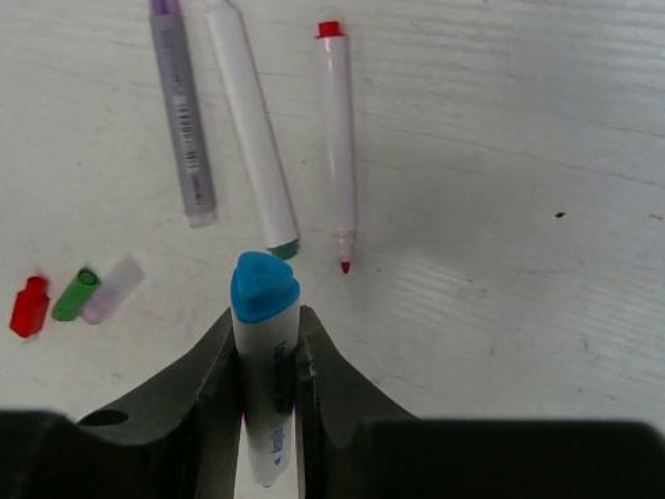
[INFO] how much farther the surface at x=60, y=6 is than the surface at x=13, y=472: 0.186 m
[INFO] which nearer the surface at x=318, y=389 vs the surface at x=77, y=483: The surface at x=77, y=483
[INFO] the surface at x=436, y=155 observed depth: 0.186 m
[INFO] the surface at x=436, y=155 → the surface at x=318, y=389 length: 0.119 m
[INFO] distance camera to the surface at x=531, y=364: 0.198 m
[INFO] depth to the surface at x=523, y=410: 0.204 m
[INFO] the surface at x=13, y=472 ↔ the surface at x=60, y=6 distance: 0.237 m
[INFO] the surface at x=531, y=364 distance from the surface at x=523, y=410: 0.019 m
